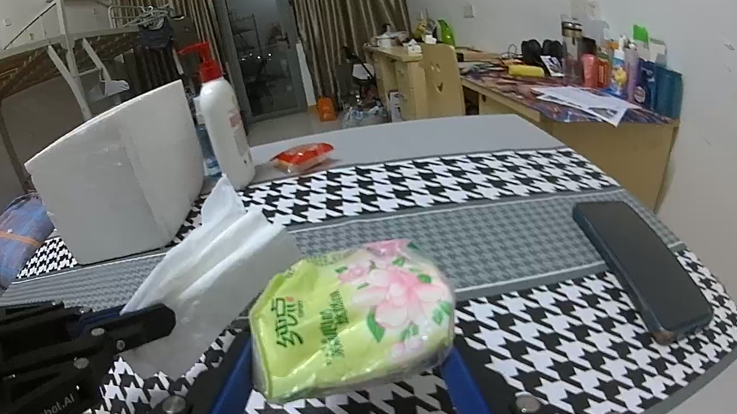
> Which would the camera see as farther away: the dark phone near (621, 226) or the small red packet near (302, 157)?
Farther: the small red packet
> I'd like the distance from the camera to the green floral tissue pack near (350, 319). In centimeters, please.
It's about 10.9 centimeters away.
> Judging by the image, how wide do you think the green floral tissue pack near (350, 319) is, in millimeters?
It's about 71 millimeters across.
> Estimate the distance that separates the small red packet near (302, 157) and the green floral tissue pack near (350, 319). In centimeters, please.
Around 33.0 centimeters, point to point.
